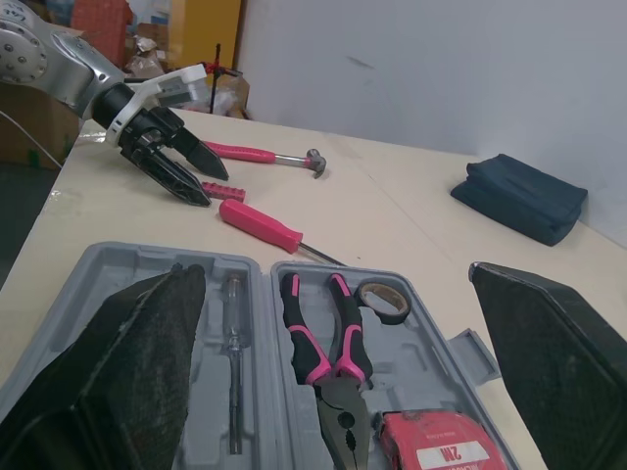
Along the viewing direction, how far away is pixel (190,70)? 35.4 centimeters
Which is more close to camera, pixel (553,227) or pixel (530,176)? Pixel (553,227)
how much behind pixel (279,328) is pixel (120,93) 12.4 centimeters
How much distance lies between pixel (190,70) and pixel (553,227), point to point? 49.4 centimeters
I want to know how far pixel (164,105) is from the camera. 37.7 centimeters
